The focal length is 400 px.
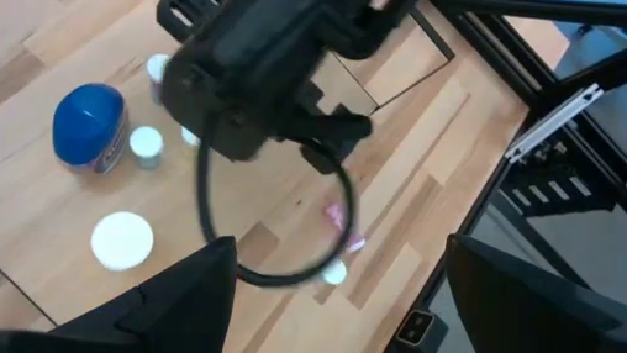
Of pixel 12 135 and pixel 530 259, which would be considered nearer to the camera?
pixel 12 135

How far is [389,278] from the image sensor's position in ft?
1.676

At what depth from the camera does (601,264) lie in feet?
6.111

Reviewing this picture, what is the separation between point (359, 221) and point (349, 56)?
1.132ft

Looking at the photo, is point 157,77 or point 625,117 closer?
point 157,77

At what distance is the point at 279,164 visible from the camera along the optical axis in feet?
1.443

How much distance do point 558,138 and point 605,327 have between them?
0.732 m

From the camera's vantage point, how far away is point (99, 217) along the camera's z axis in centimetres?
36.4

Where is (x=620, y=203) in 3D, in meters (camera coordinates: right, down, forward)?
(0.526, 0.046, 0.689)

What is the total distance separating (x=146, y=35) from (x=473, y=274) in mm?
473

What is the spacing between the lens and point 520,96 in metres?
0.667

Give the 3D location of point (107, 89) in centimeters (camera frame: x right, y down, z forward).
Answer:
(-16.5, -7.0, 31.6)

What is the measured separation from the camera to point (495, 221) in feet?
5.528

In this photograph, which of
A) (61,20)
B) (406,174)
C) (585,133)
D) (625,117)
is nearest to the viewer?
(61,20)

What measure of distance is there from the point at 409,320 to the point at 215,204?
0.277 meters

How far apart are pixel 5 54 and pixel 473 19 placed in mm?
629

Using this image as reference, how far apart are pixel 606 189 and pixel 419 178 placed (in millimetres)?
374

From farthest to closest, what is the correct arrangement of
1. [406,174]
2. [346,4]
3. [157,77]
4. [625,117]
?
[625,117], [406,174], [157,77], [346,4]

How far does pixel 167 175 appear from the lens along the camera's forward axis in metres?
0.394

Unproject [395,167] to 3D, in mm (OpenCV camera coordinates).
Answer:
(111, -12, 549)

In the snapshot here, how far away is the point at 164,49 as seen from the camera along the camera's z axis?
0.464 m

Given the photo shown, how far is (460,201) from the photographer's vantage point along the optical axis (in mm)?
578

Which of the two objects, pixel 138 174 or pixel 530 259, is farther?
pixel 530 259
